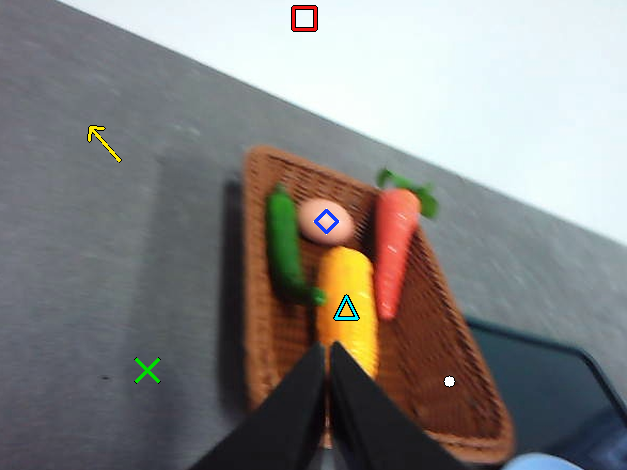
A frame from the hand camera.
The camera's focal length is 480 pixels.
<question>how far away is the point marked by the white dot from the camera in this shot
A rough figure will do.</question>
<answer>Approximately 38 cm</answer>
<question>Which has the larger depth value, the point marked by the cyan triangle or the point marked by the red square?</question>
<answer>The point marked by the red square</answer>
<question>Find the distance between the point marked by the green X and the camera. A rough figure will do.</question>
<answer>Approximately 31 cm</answer>
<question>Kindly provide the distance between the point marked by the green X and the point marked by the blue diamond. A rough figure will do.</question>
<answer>Approximately 21 cm</answer>
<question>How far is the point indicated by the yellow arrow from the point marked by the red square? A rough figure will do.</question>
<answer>Approximately 36 cm</answer>
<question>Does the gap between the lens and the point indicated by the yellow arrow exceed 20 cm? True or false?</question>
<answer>True</answer>
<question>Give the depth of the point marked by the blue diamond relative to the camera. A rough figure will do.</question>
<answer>Approximately 46 cm</answer>
